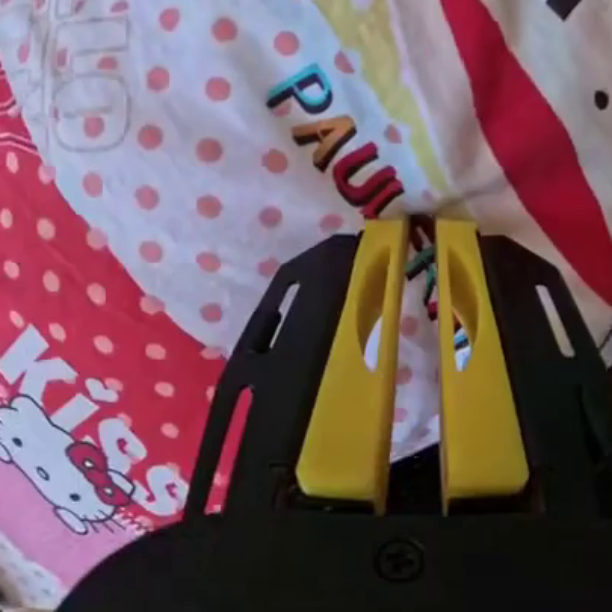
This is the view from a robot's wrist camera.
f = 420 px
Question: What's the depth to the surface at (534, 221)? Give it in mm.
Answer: Looks like 195 millimetres.

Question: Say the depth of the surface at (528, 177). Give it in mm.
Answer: Its depth is about 187 millimetres.

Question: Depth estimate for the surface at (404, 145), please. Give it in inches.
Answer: About 7.3 inches.

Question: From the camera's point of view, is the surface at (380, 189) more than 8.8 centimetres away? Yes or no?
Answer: Yes

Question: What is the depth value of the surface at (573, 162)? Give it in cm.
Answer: I'd estimate 17.8 centimetres.

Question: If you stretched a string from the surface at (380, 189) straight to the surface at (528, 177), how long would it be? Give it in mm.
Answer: It's about 77 millimetres.

